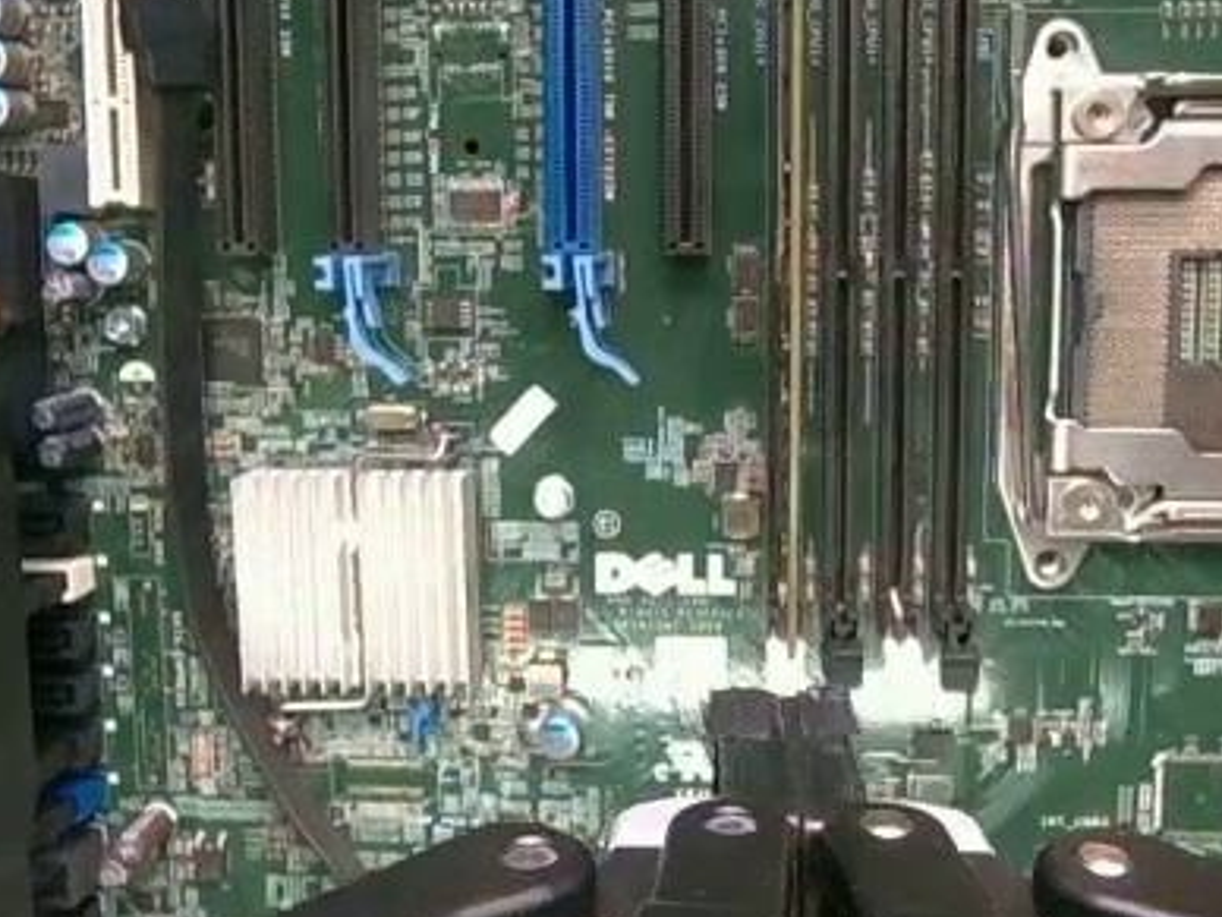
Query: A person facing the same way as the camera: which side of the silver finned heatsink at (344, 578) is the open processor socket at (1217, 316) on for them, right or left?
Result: Right.
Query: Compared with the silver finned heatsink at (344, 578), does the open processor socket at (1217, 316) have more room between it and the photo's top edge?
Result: No.
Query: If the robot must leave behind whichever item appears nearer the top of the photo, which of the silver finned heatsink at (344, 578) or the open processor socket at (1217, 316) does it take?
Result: The silver finned heatsink.
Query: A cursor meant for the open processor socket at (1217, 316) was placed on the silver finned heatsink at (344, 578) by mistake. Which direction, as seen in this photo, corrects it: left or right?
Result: Right.
